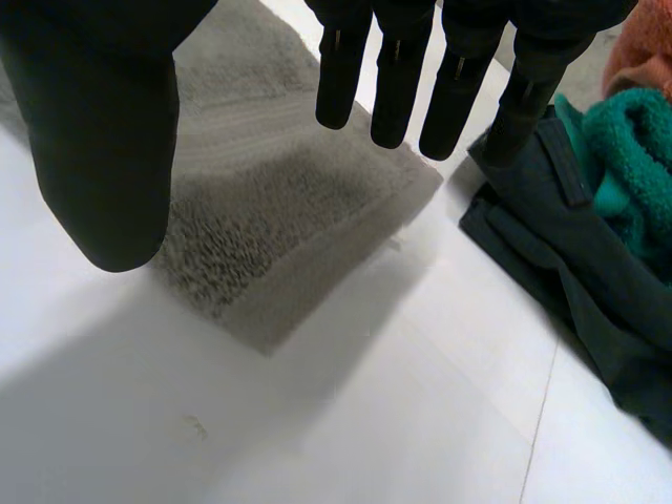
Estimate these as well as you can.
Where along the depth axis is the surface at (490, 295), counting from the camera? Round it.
25 centimeters, roughly.

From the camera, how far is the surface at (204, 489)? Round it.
The camera is 12 centimeters from the surface at (204, 489).

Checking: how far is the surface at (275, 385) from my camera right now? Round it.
Estimated at 15 centimeters.

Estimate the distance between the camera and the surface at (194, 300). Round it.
It's roughly 16 centimeters from the lens.

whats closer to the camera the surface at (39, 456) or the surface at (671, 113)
The surface at (39, 456) is in front.

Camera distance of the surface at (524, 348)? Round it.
Depth: 24 centimeters.

